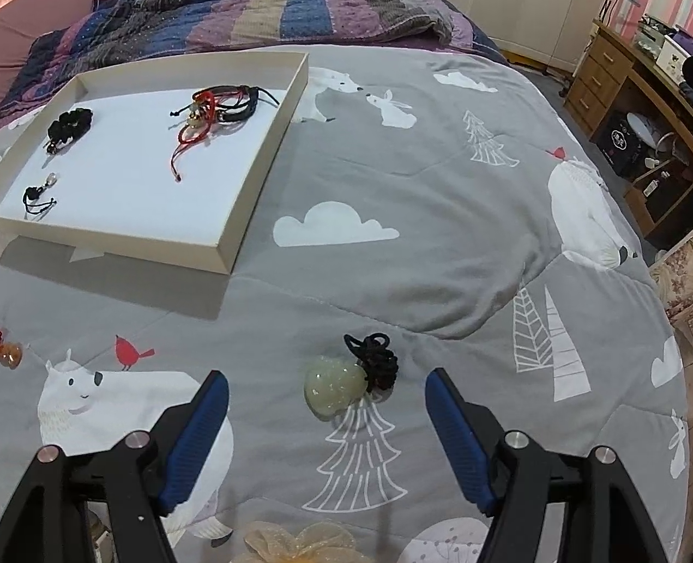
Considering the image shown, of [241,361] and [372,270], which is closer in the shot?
[241,361]

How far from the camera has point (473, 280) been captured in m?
0.210

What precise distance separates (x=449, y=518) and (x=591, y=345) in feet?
0.512

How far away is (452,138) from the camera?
0.271 metres

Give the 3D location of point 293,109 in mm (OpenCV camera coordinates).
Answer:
(-45, -155, 271)

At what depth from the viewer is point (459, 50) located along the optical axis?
2.861 feet

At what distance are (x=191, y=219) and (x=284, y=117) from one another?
0.113 metres

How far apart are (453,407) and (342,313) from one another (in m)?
0.111

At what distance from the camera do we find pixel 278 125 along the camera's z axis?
0.236 metres

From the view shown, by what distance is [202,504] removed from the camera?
0.139 meters

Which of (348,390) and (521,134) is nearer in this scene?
(348,390)

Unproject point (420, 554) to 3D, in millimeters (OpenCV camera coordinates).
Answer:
(43, 148, 136)

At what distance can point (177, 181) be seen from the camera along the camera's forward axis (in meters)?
0.232

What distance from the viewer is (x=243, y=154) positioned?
0.248 meters

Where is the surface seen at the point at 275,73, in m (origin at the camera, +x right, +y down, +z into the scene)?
(-0.069, -0.211, 0.287)

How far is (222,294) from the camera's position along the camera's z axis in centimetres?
19.5

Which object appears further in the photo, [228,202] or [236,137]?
[236,137]

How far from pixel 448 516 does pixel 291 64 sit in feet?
1.271

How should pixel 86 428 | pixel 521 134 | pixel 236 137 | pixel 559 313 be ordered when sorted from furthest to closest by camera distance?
pixel 521 134 → pixel 236 137 → pixel 559 313 → pixel 86 428

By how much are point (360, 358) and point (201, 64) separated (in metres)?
0.335

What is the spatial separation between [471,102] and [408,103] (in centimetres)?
7.9

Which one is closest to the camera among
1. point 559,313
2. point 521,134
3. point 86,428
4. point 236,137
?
point 86,428

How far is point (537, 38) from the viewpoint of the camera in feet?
5.764
